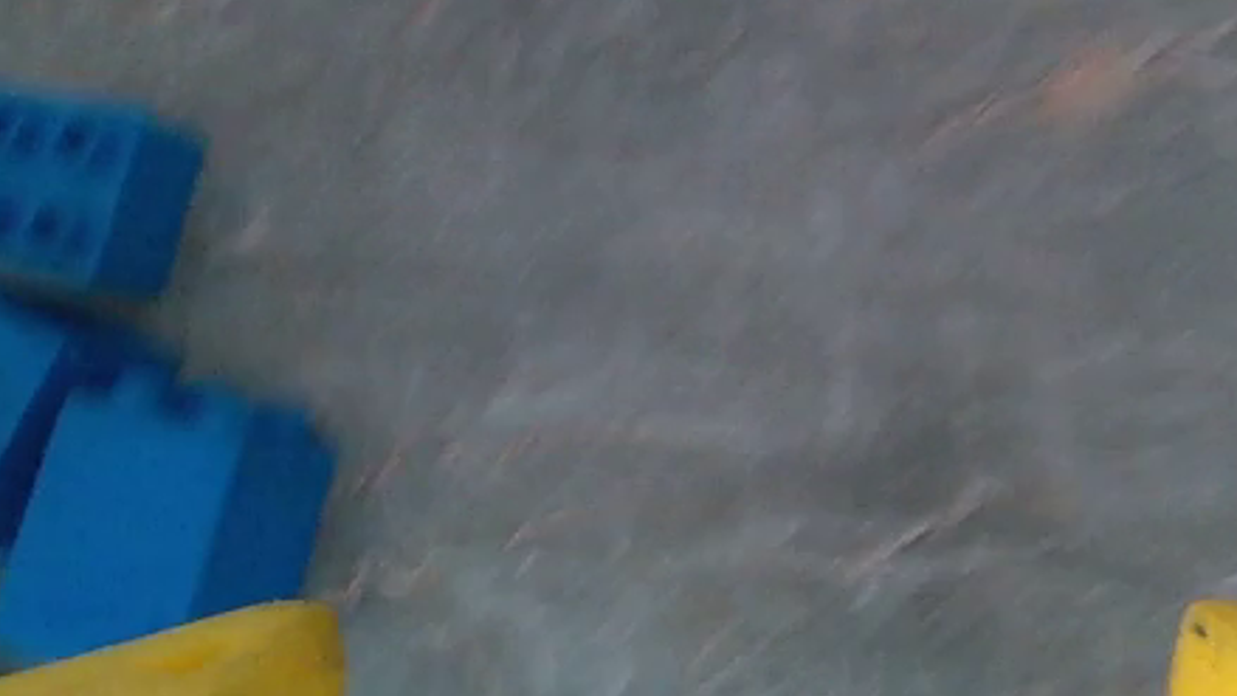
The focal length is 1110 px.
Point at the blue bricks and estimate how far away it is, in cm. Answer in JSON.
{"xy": [125, 505], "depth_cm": 16.7}
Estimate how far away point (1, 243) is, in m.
0.193
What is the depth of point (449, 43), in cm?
21.1
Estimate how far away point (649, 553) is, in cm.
18.7
